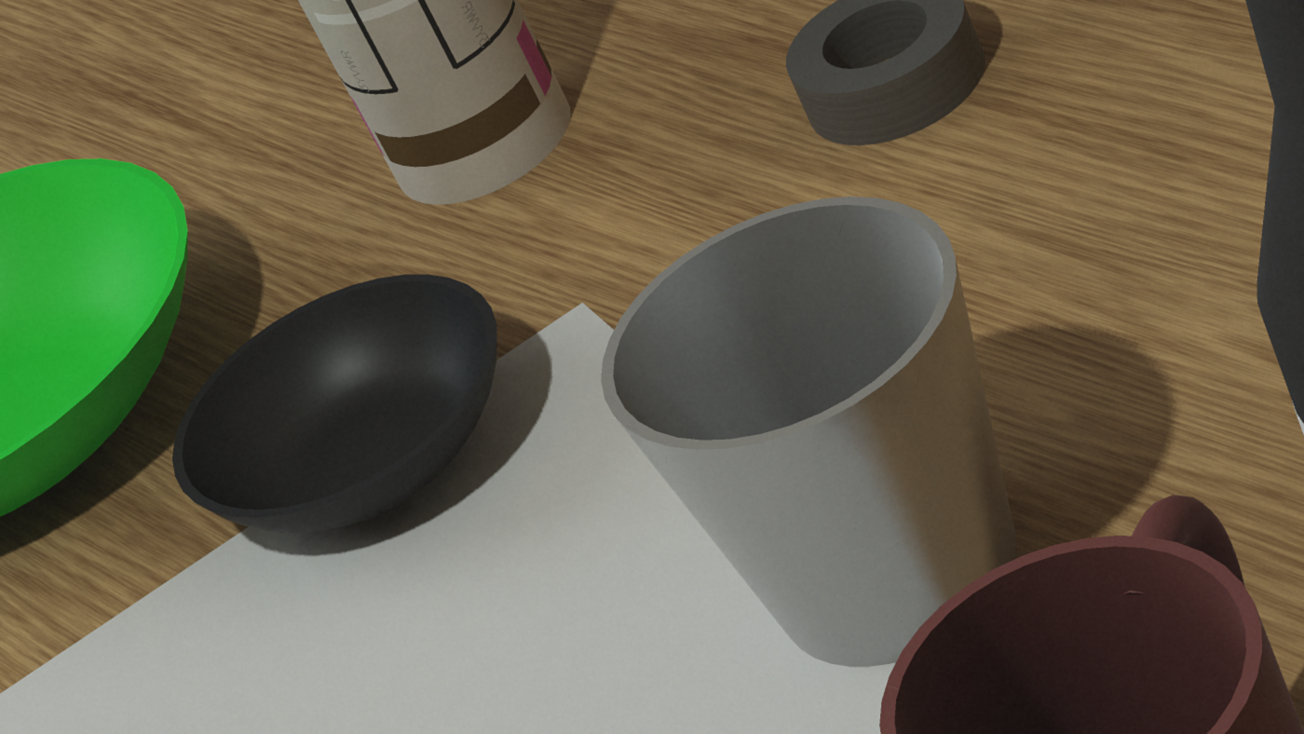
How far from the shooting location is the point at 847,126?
36.35 inches

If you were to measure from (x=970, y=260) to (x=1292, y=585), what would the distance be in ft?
0.559

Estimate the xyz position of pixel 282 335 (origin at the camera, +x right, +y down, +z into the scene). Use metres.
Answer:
(-0.105, -0.009, 0.922)

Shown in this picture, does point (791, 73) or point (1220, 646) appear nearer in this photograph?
point (1220, 646)

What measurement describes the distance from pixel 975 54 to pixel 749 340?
0.187 metres

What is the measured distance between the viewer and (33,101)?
1.154 metres

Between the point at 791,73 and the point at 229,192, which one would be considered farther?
the point at 229,192

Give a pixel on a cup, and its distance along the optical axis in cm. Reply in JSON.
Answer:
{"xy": [844, 477], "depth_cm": 70.8}

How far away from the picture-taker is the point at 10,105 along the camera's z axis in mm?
1159

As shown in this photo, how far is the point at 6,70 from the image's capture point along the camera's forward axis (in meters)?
1.183

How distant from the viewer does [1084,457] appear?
0.784m

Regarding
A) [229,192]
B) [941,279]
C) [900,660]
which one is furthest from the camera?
[229,192]

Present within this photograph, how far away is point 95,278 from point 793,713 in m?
0.347

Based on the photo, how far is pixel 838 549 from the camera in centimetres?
72.4

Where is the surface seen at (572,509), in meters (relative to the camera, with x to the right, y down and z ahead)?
(-0.021, 0.037, 0.847)

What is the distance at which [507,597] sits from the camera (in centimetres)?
83.0

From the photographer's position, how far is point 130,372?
36.15 inches

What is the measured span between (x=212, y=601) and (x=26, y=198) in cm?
20.2
